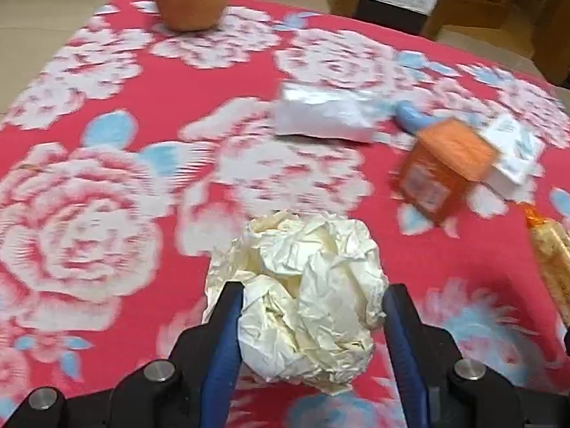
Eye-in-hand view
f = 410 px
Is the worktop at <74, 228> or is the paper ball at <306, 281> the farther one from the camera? the worktop
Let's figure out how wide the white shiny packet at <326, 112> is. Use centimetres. ~3.2 cm
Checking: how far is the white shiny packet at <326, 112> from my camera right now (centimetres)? ~25.6 cm
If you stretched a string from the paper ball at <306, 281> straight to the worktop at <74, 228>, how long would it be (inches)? ~5.5 in
